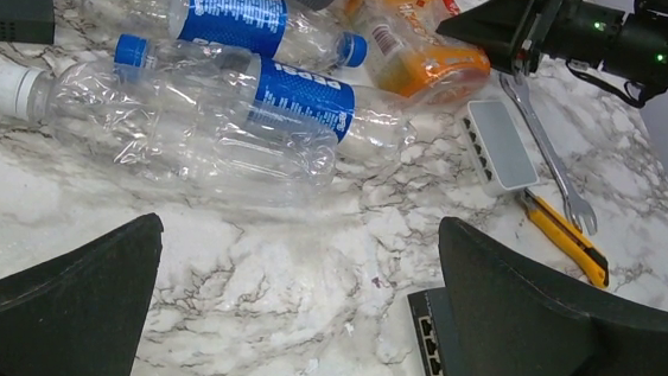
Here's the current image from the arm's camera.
Does the end effector have to travel left to line up with the blue label at (230,13)? (yes/no)
yes
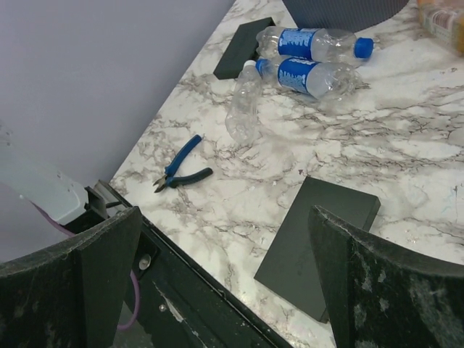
Does the end effector have to travel left to line up with the blue label at (293,70)? (yes/no)
no
